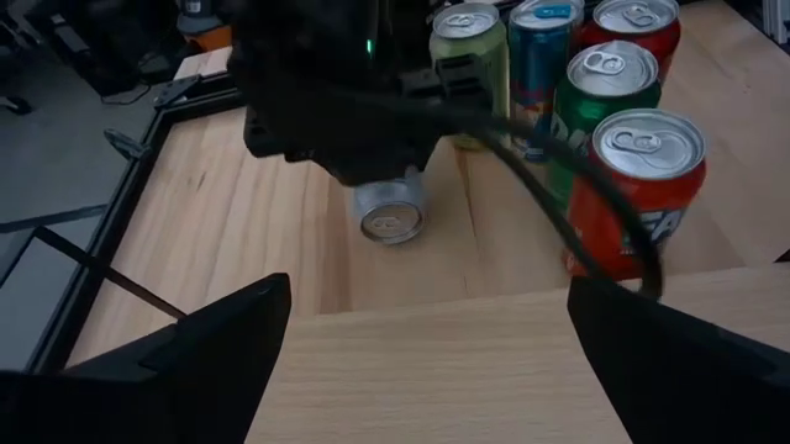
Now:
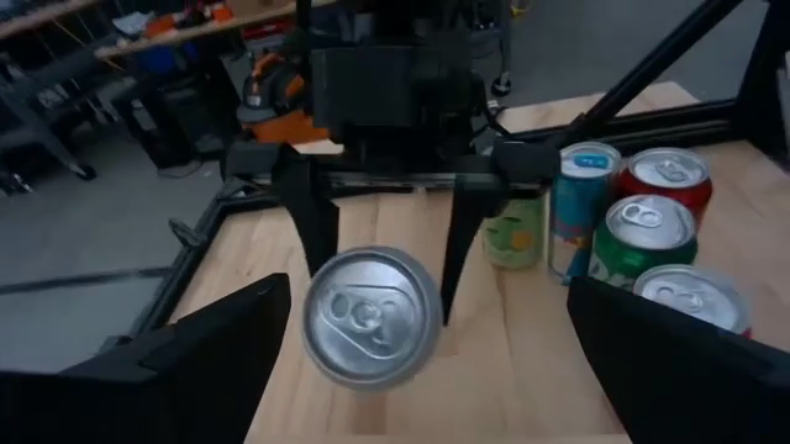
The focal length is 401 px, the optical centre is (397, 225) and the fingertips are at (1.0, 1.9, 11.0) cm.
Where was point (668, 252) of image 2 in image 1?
[630, 97]
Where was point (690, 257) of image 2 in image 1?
[653, 100]
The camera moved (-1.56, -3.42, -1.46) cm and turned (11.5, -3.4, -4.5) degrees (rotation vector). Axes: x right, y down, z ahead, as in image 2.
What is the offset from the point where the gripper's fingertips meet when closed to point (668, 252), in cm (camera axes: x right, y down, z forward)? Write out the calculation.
Match in image 1: (630, 97)
Lens distortion: small
Corrected for the turn = (630, 97) rotated by (-11.5, 3.4, 4.5) degrees = (659, 198)
Disparity in y = 198 - 252 = -54 px
Pixels from centre = 198 - 225 = -27 px
Depth = (focal length * move down - pixels from centre * move ahead) / disparity = (401 * (-3.42) - (-27) * (-1.46)) / (-54) = (-1371.42 - 39.42) / (-54) = -1410.84 / (-54) = 26.1 cm
Right of the camera ≈ 17.8 cm
Down from the camera ≈ 1.8 cm
Offset = (right, down, depth) - fingertips = (17.8, 1.8, 26.1) - (1.0, 1.9, 11.0) = (16.8, -0.1, 15.1) cm
Would closing now pinch that exact spot? no
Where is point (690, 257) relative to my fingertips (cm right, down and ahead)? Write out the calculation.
Match in image 1: (653, 100)
Lens distortion: small
Corrected for the turn = (653, 100) rotated by (-11.5, 3.4, 4.5) degrees = (684, 202)
Disparity in y = 202 - 257 = -55 px
Pixels from centre = 202 - 225 = -23 px
Depth = (focal length * move down - pixels from centre * move ahead) / disparity = (401 * (-3.42) - (-23) * (-1.46)) / (-55) = (-1371.42 - 33.58) / (-55) = -1405 / (-55) = 25.5 cm
Right of the camera ≈ 18.9 cm
Down from the camera ≈ 2.0 cm
Offset = (right, down, depth) - fingertips = (18.9, 2.0, 25.5) - (1.0, 1.9, 11.0) = (17.9, 0.1, 14.5) cm
Would closing now pinch that exact spot? no
